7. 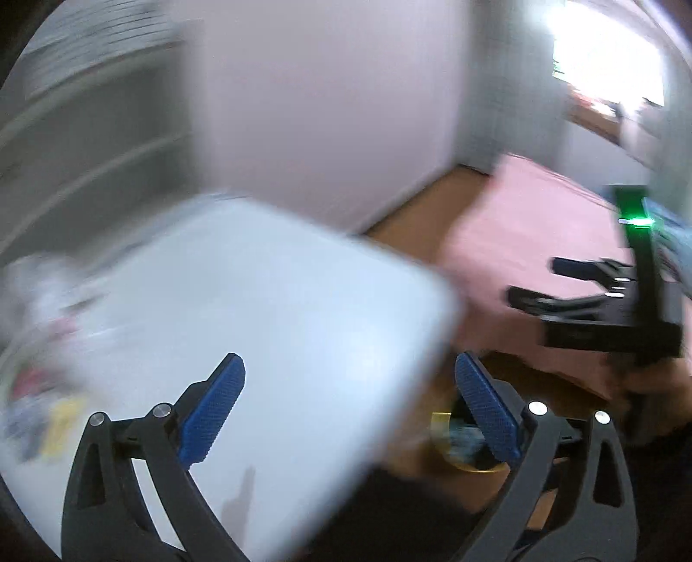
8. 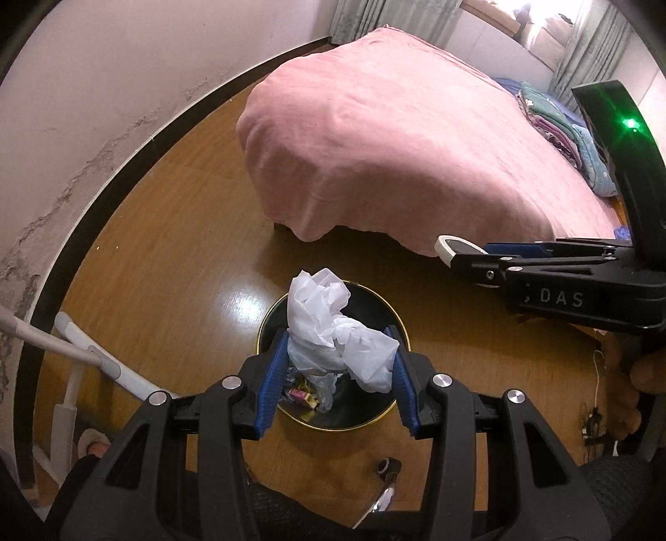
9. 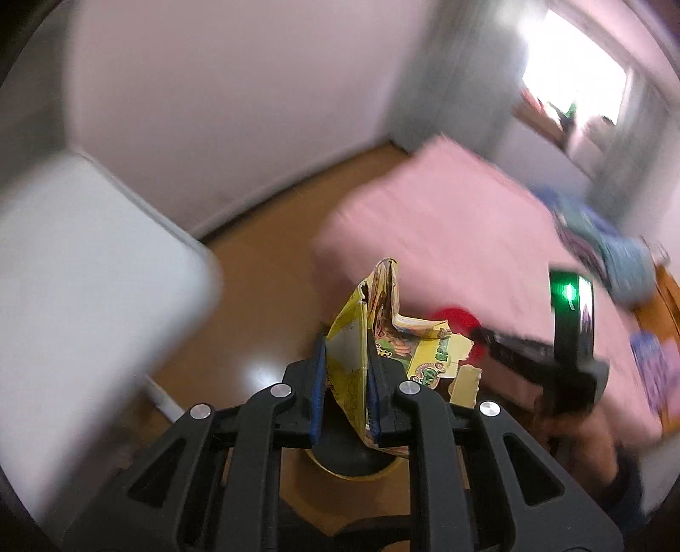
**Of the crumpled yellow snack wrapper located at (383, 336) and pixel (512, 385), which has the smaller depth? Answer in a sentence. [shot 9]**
When the crumpled yellow snack wrapper located at (383, 336) and pixel (512, 385) are compared by distance to the camera, the closer is the crumpled yellow snack wrapper located at (383, 336).

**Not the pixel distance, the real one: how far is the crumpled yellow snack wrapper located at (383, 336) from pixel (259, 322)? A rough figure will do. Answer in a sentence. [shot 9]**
The segment joining the crumpled yellow snack wrapper located at (383, 336) and pixel (259, 322) has a length of 78 centimetres.

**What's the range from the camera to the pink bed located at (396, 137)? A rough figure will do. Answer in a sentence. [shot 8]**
The pink bed located at (396, 137) is at a depth of 35 centimetres.

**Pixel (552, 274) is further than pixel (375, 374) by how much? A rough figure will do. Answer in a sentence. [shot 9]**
How much farther pixel (552, 274) is than pixel (375, 374) from the camera: 9 centimetres.

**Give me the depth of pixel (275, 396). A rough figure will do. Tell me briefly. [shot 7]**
The range from the camera to pixel (275, 396) is 16 centimetres.

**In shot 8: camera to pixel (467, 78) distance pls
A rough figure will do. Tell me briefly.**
From the lens, pixel (467, 78) is about 97 centimetres away.

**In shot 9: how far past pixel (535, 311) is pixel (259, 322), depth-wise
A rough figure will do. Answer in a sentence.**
The depth offset of pixel (259, 322) relative to pixel (535, 311) is 21 centimetres.

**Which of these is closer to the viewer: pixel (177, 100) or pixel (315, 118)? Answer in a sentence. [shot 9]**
Between pixel (177, 100) and pixel (315, 118), the one more in the foreground is pixel (177, 100).

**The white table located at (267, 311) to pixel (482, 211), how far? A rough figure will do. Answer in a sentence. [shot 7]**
The real-world distance between the white table located at (267, 311) and pixel (482, 211) is approximately 90 centimetres.

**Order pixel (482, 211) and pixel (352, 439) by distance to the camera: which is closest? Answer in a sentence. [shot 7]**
Of pixel (482, 211) and pixel (352, 439), the one in front from the camera's view is pixel (352, 439).

